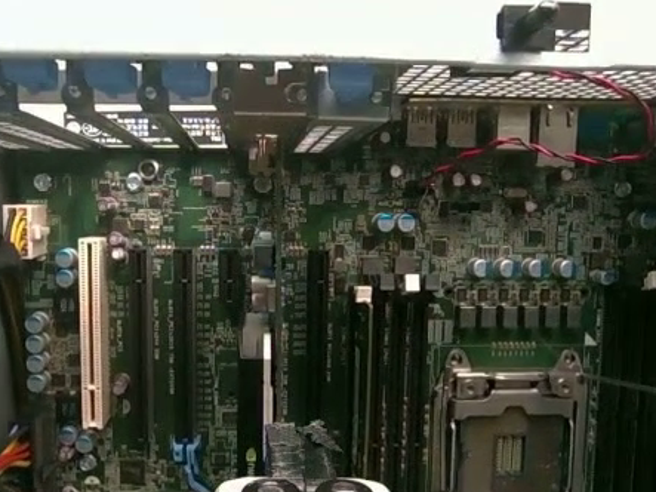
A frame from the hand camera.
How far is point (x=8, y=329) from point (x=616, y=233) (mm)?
288 millimeters.
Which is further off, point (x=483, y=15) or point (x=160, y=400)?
Point (x=160, y=400).
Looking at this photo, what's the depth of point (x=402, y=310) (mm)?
274 millimeters.
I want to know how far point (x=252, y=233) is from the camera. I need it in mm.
265 millimeters.
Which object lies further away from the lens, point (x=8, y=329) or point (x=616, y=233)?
Point (x=616, y=233).
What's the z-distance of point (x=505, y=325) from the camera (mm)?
278 millimeters.
